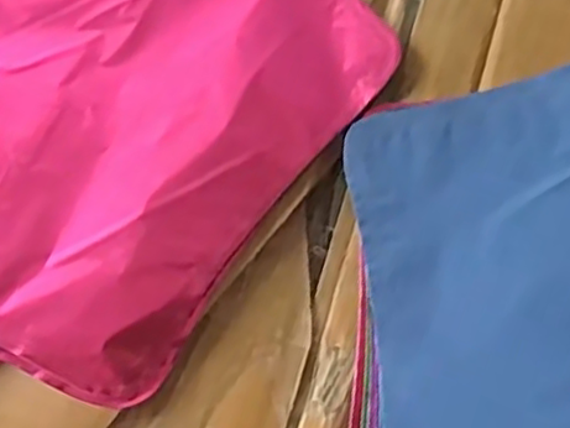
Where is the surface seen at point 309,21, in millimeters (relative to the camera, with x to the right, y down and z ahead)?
(9, -73, 289)

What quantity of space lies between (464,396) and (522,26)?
140 millimetres

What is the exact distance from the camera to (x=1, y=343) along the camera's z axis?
248 mm

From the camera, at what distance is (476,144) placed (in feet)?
0.919

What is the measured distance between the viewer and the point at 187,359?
258mm

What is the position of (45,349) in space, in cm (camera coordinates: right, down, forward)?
(-7.7, 4.3, 24.9)

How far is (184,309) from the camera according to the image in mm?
257

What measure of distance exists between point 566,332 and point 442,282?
0.043 m

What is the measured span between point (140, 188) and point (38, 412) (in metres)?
0.078

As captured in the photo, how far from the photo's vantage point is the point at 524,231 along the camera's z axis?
0.274 metres

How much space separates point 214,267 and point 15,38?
116mm

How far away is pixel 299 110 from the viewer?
280 mm

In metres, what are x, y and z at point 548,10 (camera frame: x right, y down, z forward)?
(0.102, -0.079, 0.301)

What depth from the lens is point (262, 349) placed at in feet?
0.862

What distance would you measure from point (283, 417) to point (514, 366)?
77 millimetres

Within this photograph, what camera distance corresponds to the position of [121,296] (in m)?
0.253

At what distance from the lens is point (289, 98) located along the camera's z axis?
0.920 feet

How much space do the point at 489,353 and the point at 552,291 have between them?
31 millimetres
